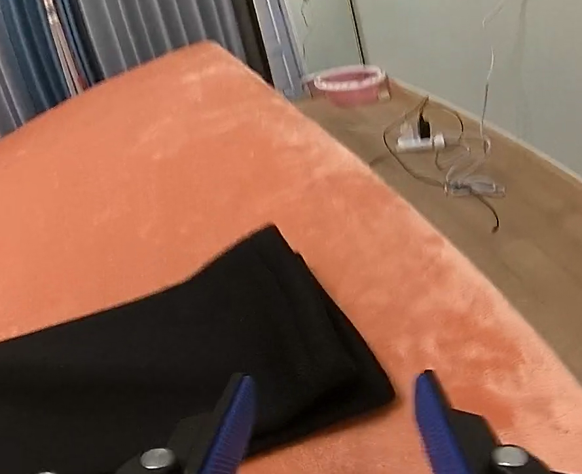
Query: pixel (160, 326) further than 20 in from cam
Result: No
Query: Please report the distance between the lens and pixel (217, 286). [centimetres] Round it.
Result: Approximately 27 cm
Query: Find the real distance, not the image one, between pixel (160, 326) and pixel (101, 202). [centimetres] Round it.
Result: Approximately 26 cm
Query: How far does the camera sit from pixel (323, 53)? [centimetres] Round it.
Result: Approximately 241 cm
